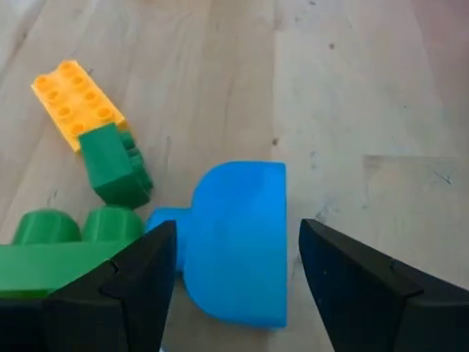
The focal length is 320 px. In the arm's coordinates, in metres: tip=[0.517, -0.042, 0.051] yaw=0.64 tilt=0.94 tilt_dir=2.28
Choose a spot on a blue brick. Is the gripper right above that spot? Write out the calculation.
Blue brick: at (239, 245)
Spot straight below the gripper: (237, 242)
Gap right in the picture ≈ 0.001 m
Gap up in the picture ≈ -0.002 m
Picture right, in the arm's axes = (cos(yaw), sin(yaw)) = (cos(0.64), sin(0.64)) = (0.802, 0.597)
Picture up, in the arm's axes = (-sin(yaw), cos(yaw)) = (-0.597, 0.802)
Move = gap right × picture right + gap up × picture up = 0.001 × (0.802, 0.597) + (-0.002) × (-0.597, 0.802) = (0.002, -0.001) m
Target = tip + move = (0.517, -0.042) + (0.002, -0.001) = (0.519, -0.043) m
Distance to move = √(0.002² + (-0.001)²) = 0.002 m
Lined up (within 0.02 m)? 0.002 < 0.02, so yes
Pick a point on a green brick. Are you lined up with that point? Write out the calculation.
Green brick: at (50, 256)
Spot straight below the gripper: (237, 242)
Gap right in the picture ≈ -0.072 m
Gap up in the picture ≈ -0.003 m
Picture right, in the arm's axes = (cos(yaw), sin(yaw)) = (cos(0.64), sin(0.64)) = (0.802, 0.597)
Picture up, in the arm's axes = (-sin(yaw), cos(yaw)) = (-0.597, 0.802)
Move = gap right × picture right + gap up × picture up = -0.072 × (0.802, 0.597) + (-0.003) × (-0.597, 0.802) = (-0.056, -0.045) m
Target = tip + move = (0.517, -0.042) + (-0.056, -0.045) = (0.461, -0.087) m
Distance to move = √((-0.056)² + (-0.045)²) = 0.072 m
Lined up (within 0.02 m)? 0.072 ≥ 0.02, so no
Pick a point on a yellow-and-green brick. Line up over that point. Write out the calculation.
Yellow-and-green brick: at (91, 124)
Spot straight below the gripper: (237, 242)
Gap right in the picture ≈ -0.071 m
Gap up in the picture ≈ 0.068 m
Picture right, in the arm's axes = (cos(yaw), sin(yaw)) = (cos(0.64), sin(0.64)) = (0.802, 0.597)
Picture up, in the arm's axes = (-sin(yaw), cos(yaw)) = (-0.597, 0.802)
Move = gap right × picture right + gap up × picture up = -0.071 × (0.802, 0.597) + 0.068 × (-0.597, 0.802) = (-0.098, 0.012) m
Target = tip + move = (0.517, -0.042) + (-0.098, 0.012) = (0.419, -0.030) m
Distance to move = √((-0.098)² + 0.012²) = 0.099 m
Lined up already (within 0.02 m)? 0.099 ≥ 0.02, so no
